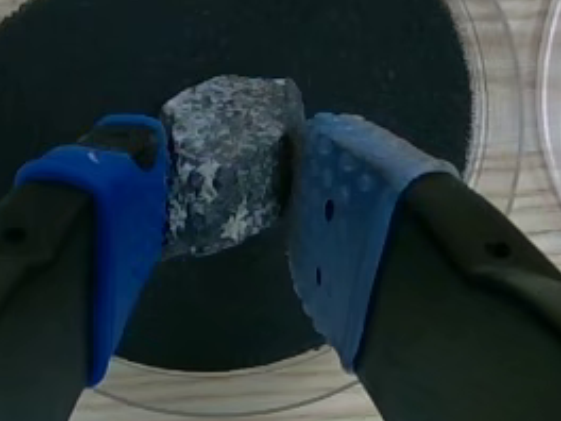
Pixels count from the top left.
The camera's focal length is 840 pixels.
Q: distance from camera to the point at <385, 109>?
a: 14.5 cm
b: 8.6 cm
A: a
Q: Need depth of the grey mineral chunk seen at <226, 162> from the camera.
a: 14.4 cm
b: 9.1 cm
A: a
Q: Which has the larger depth value, the point at <190, 188> or the point at <98, 181>?
a: the point at <98, 181>
b: the point at <190, 188>
A: b
Q: Estimate depth: the black iron filings seen at <213, 30>.
a: 3.3 cm
b: 6.7 cm
c: 27.0 cm
d: 13.5 cm
A: d
Q: How far would I have to move to get from the grey mineral chunk seen at <226, 162> to the black iron filings seen at <213, 30> in a straight line in centimeters?
A: 2.3 cm.
Q: Tell which is farther away: the point at <183, 86> or the point at <202, 402>.
a: the point at <183, 86>
b: the point at <202, 402>
A: b
Q: Is the point at <302, 230> more than 20 cm from where the picture was taken?
a: Yes
b: No
A: b
Q: What's the distance from my viewpoint to the point at <532, 26>?
a: 23.1 cm
b: 14.8 cm
A: b
